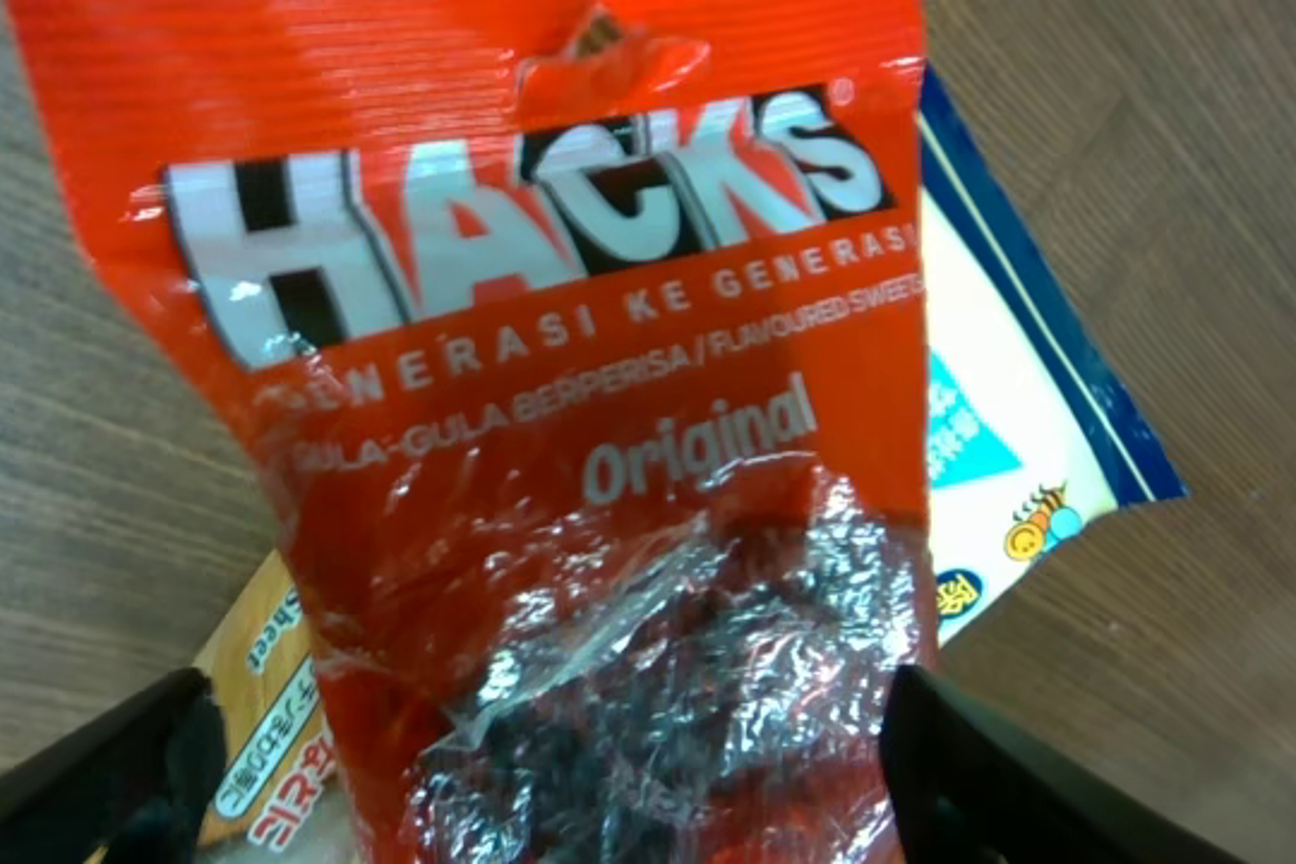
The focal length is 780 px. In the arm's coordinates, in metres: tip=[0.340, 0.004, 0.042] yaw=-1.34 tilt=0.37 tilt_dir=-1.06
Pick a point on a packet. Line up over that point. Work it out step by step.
Packet: pixel (517, 272)
Going straight down, the gripper lands at: (540, 710)
Offset right in the picture ~ -0.001 m
Offset up in the picture ~ 0.053 m
Picture right, in the arm's axes = (cos(yaw), sin(yaw)) = (cos(-1.34), sin(-1.34)) = (0.229, -0.973)
Picture up, in the arm's axes = (-sin(yaw), cos(yaw)) = (0.973, 0.229)
Move = offset right * picture right + offset up * picture up = -0.001 * (0.229, -0.973) + 0.053 * (0.973, 0.229) = (0.051, 0.013) m
Target = tip + move = (0.340, 0.004) + (0.051, 0.013) = (0.391, 0.017) m
Length of the move = sqrt(0.051**2 + 0.013**2) = 0.053 m
Lined up already (within 0.02 m)? 0.053 >= 0.02, so no
